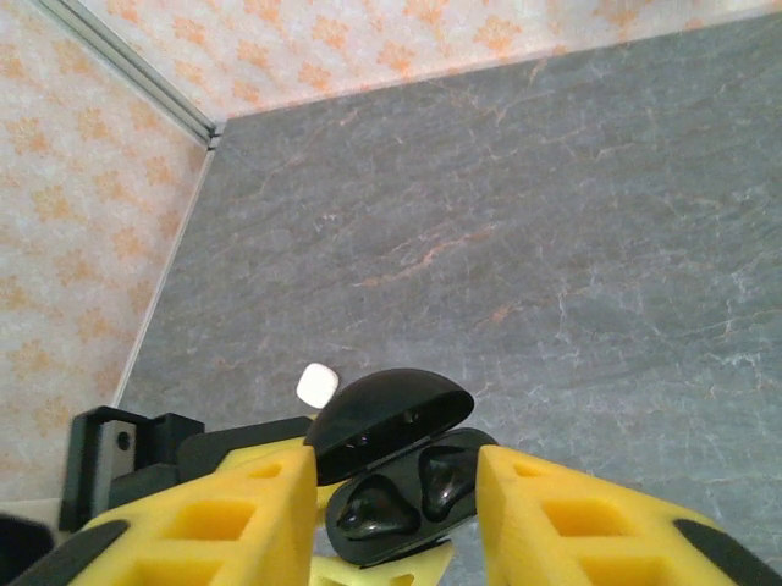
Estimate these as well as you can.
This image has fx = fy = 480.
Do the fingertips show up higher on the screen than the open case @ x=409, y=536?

yes

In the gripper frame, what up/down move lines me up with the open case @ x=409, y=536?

down by 1.2 in

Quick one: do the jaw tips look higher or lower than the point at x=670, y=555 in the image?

higher

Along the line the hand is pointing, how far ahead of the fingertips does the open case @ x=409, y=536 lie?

approx. 0.3 in

